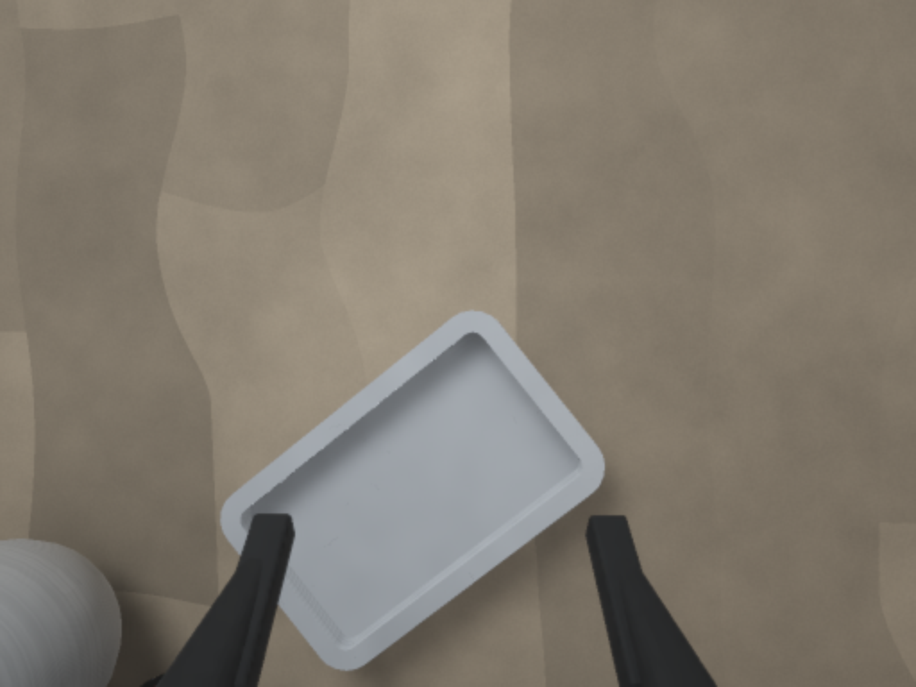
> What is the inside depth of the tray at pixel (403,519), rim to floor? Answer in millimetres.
About 8 mm
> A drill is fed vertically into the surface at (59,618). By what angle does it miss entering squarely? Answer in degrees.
About 77°
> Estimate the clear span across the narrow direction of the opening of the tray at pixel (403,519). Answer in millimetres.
About 56 mm
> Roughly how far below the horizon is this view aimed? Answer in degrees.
About 85°
